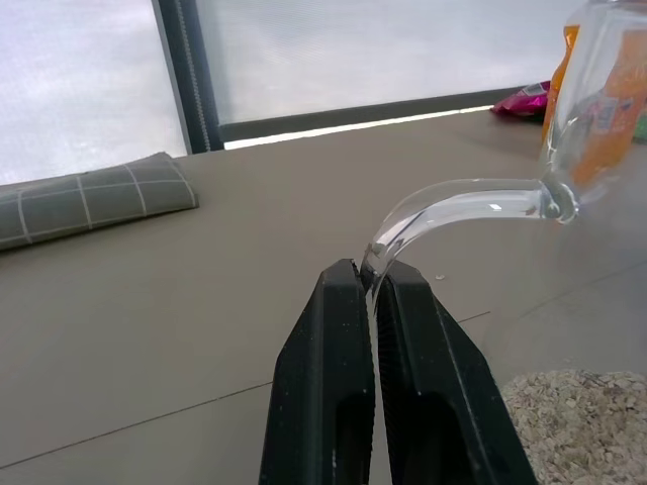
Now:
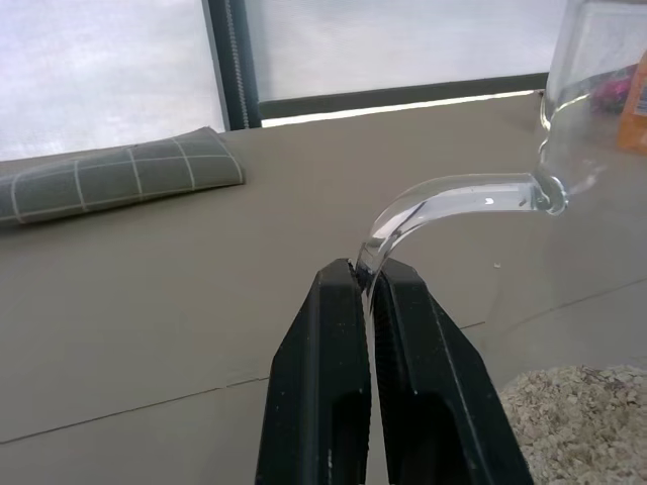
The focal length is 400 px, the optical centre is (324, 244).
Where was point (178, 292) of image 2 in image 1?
[121, 322]
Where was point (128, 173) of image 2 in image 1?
[76, 201]
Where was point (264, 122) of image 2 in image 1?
[226, 145]
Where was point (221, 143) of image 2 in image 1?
[175, 168]
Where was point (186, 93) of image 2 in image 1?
[146, 118]
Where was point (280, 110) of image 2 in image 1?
[242, 132]
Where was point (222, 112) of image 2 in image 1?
[184, 136]
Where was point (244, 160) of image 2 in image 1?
[200, 183]
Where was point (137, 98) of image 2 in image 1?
[96, 125]
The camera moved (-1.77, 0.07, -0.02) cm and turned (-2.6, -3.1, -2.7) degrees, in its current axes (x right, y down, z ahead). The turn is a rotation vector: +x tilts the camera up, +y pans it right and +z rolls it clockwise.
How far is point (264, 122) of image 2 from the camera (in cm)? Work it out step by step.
Match in image 1: (226, 145)
Lens distortion: small
With the camera's turn undone = (226, 145) rotated by (2.6, 3.1, 2.7) degrees = (253, 123)
Parallax in x = 253 - 264 = -11 px
Pixels from centre = 253 - 324 = -71 px
Depth = (focal length * move right - pixels from centre * move ahead) / parallax = (400 * (-1.77) - (-71) * (-0.02)) / (-11) = (-708 - 1.42) / (-11) = -709.42 / (-11) = 64.5 cm
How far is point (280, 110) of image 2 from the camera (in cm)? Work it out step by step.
Match in image 1: (242, 132)
Lens distortion: small
With the camera's turn undone = (242, 132) rotated by (2.6, 3.1, 2.7) degrees = (269, 110)
Parallax in x = 269 - 280 = -11 px
Pixels from centre = 269 - 324 = -55 px
Depth = (focal length * move right - pixels from centre * move ahead) / parallax = (400 * (-1.77) - (-55) * (-0.02)) / (-11) = (-708 - 1.1) / (-11) = -709.1 / (-11) = 64.5 cm
